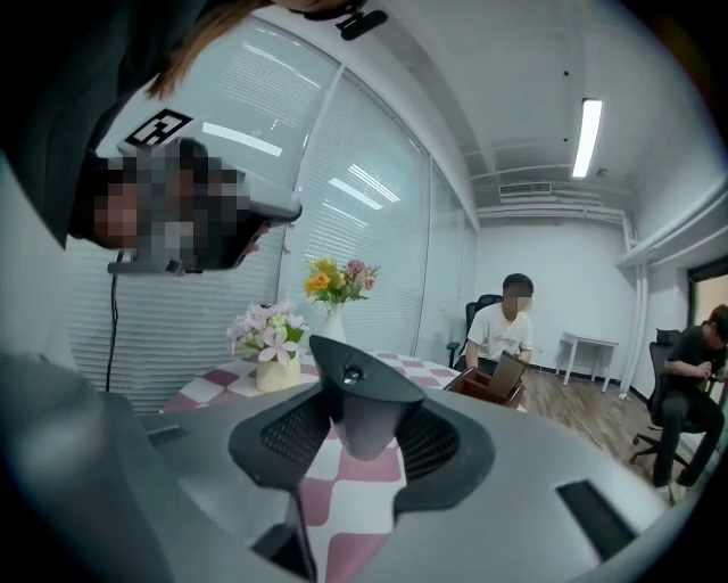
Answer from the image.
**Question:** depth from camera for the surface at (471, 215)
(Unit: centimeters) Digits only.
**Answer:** 237.0

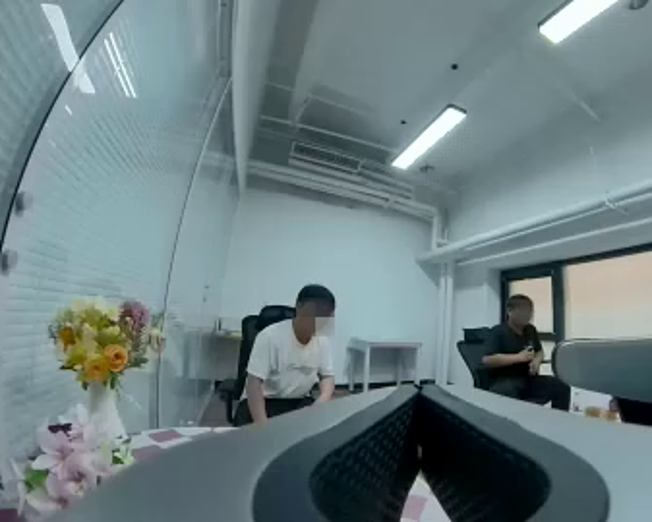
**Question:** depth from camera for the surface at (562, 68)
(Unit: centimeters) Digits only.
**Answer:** 167.4

